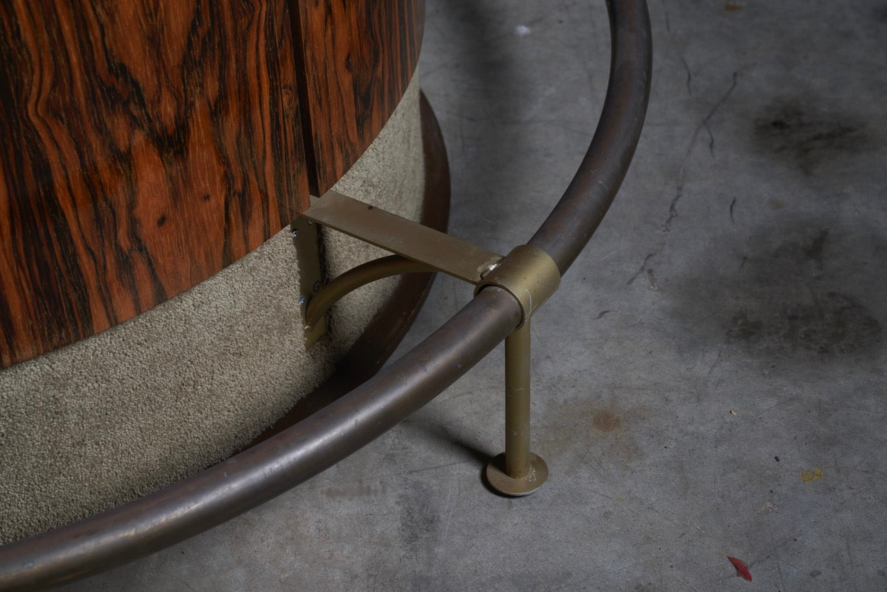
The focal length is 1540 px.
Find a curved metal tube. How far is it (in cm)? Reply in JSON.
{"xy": [358, 281], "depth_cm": 158.4}
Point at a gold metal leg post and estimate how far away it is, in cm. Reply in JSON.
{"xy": [517, 425], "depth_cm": 155.3}
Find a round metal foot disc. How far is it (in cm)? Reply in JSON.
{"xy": [516, 483], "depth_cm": 161.8}
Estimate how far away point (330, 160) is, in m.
1.526
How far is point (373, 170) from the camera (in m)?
1.702
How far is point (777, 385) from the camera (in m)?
1.717
